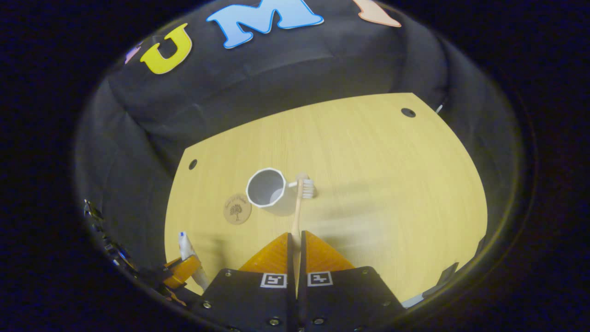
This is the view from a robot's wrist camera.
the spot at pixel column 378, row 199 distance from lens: 11.1 inches
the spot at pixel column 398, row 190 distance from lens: 10.9 inches
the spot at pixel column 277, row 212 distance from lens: 11.3 inches
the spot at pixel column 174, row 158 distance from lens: 29.4 inches
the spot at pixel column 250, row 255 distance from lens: 11.2 inches
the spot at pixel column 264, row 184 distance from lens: 12.2 inches
